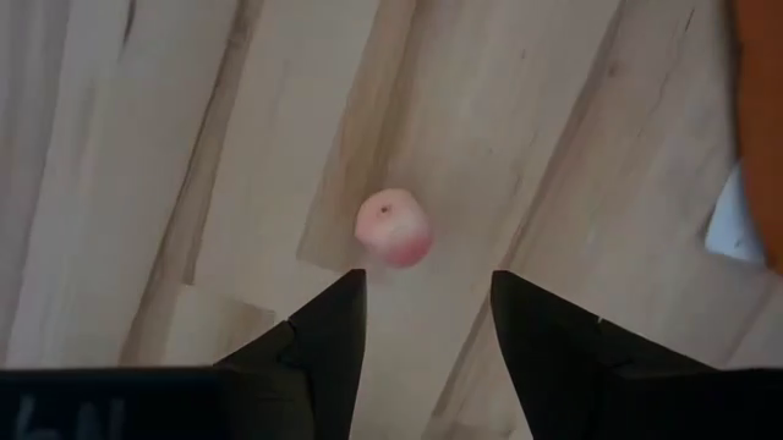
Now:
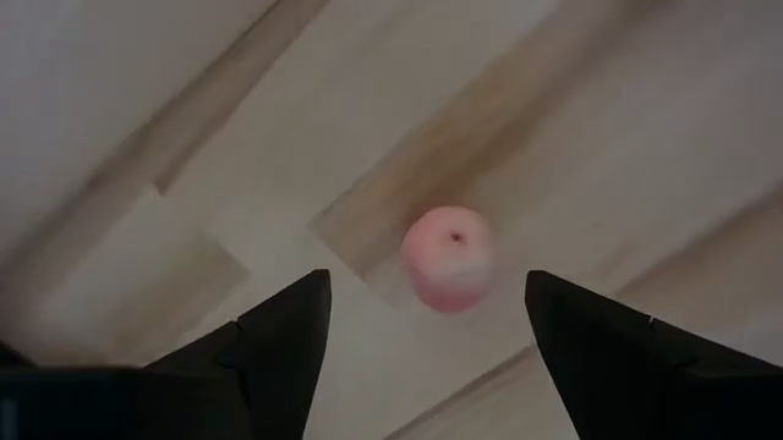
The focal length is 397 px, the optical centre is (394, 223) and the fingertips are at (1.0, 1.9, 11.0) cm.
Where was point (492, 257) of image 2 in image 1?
[420, 211]
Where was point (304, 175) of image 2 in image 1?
[275, 223]
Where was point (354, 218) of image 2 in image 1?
[323, 235]
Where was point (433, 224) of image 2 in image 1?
[370, 209]
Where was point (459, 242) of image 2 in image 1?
[388, 211]
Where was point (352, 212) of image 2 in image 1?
[320, 231]
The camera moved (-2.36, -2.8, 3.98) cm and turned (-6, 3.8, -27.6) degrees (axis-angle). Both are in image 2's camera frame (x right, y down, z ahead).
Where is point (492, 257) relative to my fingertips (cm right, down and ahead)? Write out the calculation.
Match in image 1: (420, 211)
Lens distortion: small
With the camera's turn undone = (420, 211) rotated by (6, -3.8, 27.6) degrees = (407, 178)
Disparity in x = 407 − 492 = -85 px
Pixels from centre = 407 − 394 = 13 px
Depth = (focal length × move right − pixels from centre × move ahead) ÷ disparity = (397 × (-2.36) − 13 × 3.98) ÷ (-85) = (-936.92 − 51.74) ÷ (-85) = -988.66 ÷ (-85) = 11.6 cm
Right of the camera = (x − centre x) × depth ÷ focal length = (492 − 394) × 11.6 ÷ 397 = 2.9 cm
Down from the camera = (y − centre y) × depth ÷ focal length = (257 − 223) × 11.6 ÷ 397 = 1.0 cm
Offset = (right, down, depth) − fingertips = (2.9, 1.0, 11.6) − (1.0, 1.9, 11.0) = (1.9, -0.9, 0.6) cm
Is that point where the fingertips would close? maybe
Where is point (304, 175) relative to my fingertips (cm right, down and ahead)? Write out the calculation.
Match in image 1: (275, 223)
Lens distortion: small
With the camera's turn undone = (275, 223) rotated by (6, -3.8, 27.6) degrees = (269, 119)
Disparity in y = 119 − 175 = -56 px
Pixels from centre = 119 − 223 = -104 px
Depth = (focal length × move down − pixels from centre × move ahead) ÷ disparity = (397 × (-2.8) − (-104) × 3.98) ÷ (-56) = (-1111.6 − (-413.92)) ÷ (-56) = -697.68 ÷ (-56) = 12.5 cm
Right of the camera = (x − centre x) × depth ÷ focal length = (304 − 394) × 12.5 ÷ 397 = -2.8 cm
Down from the camera = (y − centre y) × depth ÷ focal length = (175 − 223) × 12.5 ÷ 397 = -1.5 cm
Offset = (right, down, depth) − fingertips = (-2.8, -1.5, 12.5) − (1.0, 1.9, 11.0) = (-3.8, -3.4, 1.5) cm
Is that point where the fingertips would close? no
